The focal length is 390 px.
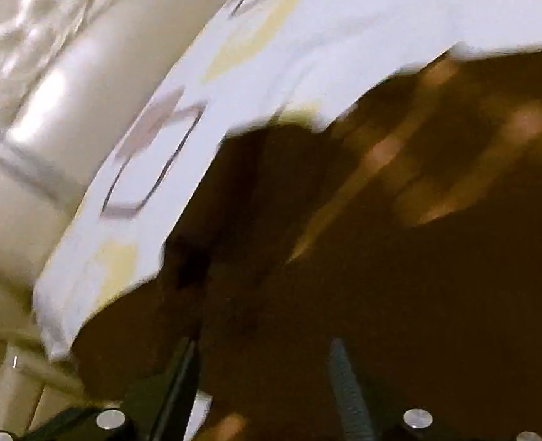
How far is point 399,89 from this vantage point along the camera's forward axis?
0.24 m

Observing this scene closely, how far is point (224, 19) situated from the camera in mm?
851

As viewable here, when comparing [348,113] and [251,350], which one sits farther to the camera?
[348,113]

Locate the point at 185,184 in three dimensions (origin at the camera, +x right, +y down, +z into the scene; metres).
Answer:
(-0.097, -0.042, 0.435)

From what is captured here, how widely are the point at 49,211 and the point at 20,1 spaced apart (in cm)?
63.2

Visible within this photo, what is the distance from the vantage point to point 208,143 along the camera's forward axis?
460mm

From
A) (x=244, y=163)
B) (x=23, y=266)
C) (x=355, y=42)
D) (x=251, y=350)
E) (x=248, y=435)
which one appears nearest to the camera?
(x=248, y=435)

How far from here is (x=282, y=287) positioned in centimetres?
22.3

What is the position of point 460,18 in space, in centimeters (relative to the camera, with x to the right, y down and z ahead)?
(14.9, -16.2, 25.0)

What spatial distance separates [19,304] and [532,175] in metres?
0.92

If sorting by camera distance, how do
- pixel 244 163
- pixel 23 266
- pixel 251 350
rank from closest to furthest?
pixel 251 350
pixel 244 163
pixel 23 266

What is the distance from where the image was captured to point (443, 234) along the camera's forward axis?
165 millimetres

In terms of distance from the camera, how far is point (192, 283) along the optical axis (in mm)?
250

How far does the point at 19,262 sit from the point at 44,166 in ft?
0.72

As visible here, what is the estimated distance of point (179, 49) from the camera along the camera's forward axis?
0.94 metres

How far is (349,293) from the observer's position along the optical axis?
0.609 ft

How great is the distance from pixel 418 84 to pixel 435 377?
0.593ft

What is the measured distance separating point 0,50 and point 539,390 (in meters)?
1.12

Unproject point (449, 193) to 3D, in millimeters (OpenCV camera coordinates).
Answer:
(87, -14, 174)

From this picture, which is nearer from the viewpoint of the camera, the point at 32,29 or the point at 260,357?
the point at 260,357

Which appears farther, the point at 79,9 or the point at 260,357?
the point at 79,9

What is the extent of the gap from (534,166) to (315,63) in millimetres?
278

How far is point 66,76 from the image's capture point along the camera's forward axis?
31.24 inches
